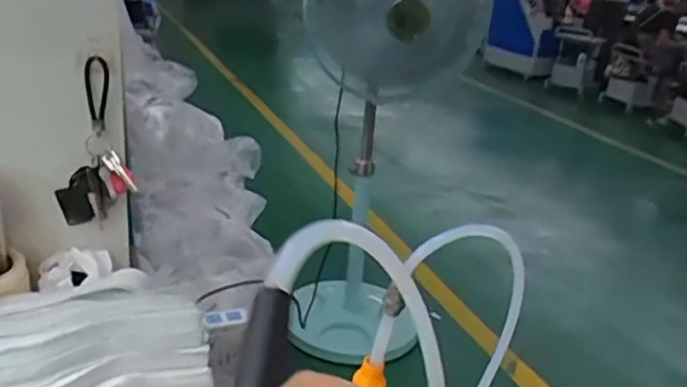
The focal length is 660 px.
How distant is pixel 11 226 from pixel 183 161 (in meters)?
1.255

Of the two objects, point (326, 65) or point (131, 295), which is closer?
point (131, 295)

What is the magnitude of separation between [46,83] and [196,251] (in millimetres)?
944

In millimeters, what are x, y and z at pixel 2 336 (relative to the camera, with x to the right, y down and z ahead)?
(-303, 127, 584)

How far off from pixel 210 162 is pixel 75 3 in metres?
1.289

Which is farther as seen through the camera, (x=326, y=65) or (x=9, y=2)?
(x=326, y=65)

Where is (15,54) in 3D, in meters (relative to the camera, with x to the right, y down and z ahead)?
(-0.354, -0.151, 0.708)

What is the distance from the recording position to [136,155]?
6.095 ft

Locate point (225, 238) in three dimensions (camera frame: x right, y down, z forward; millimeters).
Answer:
(-285, 108, 1581)

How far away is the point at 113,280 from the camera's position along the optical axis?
0.705 metres

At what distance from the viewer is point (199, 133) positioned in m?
1.953

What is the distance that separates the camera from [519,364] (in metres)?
1.929

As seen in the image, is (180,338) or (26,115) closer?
(180,338)

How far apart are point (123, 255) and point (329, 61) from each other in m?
0.939

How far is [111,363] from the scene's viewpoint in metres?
0.615

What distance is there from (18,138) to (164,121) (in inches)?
48.00

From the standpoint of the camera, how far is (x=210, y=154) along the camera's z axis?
1.945 m

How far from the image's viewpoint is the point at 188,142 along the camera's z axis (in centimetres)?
193.6

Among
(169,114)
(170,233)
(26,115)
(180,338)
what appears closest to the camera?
(180,338)

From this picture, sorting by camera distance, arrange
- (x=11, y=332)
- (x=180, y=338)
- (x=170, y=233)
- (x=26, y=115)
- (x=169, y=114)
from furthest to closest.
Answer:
1. (x=169, y=114)
2. (x=170, y=233)
3. (x=26, y=115)
4. (x=180, y=338)
5. (x=11, y=332)

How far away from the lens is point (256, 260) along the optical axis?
5.151ft

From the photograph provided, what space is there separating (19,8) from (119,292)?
1.035ft

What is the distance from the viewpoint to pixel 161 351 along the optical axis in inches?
25.34
